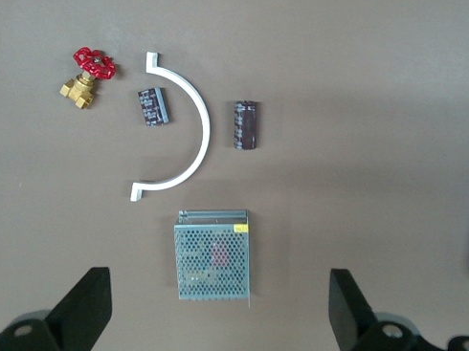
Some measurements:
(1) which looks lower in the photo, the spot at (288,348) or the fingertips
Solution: The spot at (288,348)
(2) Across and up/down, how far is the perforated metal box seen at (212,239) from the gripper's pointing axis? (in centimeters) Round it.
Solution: Left 3 centimeters and down 9 centimeters
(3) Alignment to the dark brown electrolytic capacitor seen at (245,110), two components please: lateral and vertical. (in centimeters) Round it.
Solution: Right 1 centimeter, up 8 centimeters
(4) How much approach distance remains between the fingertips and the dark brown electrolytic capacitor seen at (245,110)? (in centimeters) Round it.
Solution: Approx. 31 centimeters
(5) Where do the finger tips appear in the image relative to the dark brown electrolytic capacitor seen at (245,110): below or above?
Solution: Below
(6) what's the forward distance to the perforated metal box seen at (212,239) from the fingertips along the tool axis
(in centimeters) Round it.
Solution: Approx. 32 centimeters
